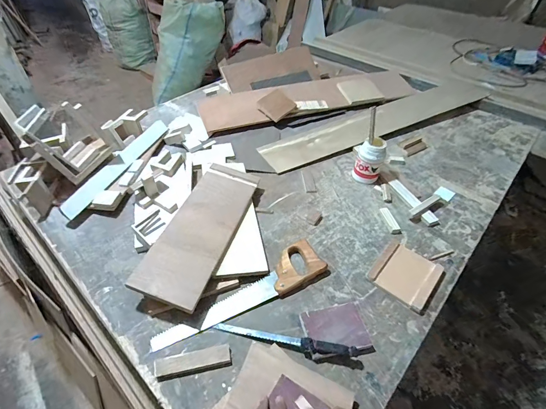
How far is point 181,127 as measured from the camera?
110.9 centimetres

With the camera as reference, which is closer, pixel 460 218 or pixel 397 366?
pixel 397 366

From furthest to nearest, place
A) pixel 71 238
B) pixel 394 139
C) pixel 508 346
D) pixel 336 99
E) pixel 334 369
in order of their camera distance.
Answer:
pixel 508 346, pixel 336 99, pixel 394 139, pixel 71 238, pixel 334 369

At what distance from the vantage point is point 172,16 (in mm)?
2406

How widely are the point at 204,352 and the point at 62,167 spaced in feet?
2.031

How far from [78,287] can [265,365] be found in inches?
18.87

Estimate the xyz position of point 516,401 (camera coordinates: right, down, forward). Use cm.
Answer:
(97.5, 79.8, 133.1)

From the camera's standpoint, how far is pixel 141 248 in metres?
0.777

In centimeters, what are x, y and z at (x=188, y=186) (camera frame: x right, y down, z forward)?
(-25.2, -5.4, 90.3)

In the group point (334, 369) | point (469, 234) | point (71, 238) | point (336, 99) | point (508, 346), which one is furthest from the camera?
point (508, 346)

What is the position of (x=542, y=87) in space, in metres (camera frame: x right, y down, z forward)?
(1.260, -0.550, 1.562)

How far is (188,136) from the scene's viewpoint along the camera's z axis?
1.078m

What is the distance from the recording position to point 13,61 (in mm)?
1214

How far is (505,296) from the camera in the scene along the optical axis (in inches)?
64.54

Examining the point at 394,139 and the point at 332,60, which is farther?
the point at 332,60

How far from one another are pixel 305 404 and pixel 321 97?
3.595 ft

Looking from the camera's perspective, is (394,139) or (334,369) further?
(394,139)

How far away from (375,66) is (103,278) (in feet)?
5.119

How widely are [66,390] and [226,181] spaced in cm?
114.3

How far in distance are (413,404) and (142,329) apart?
1222 millimetres

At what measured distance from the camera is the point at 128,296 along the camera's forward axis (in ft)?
2.256

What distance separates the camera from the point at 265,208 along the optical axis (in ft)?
2.949

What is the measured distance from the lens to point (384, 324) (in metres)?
0.690
